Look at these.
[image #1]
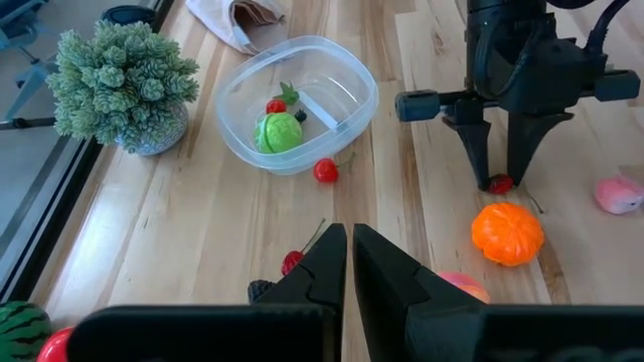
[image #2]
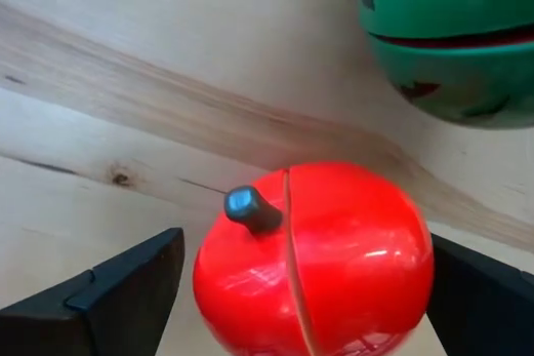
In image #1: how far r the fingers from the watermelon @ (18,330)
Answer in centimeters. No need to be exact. 36 centimetres
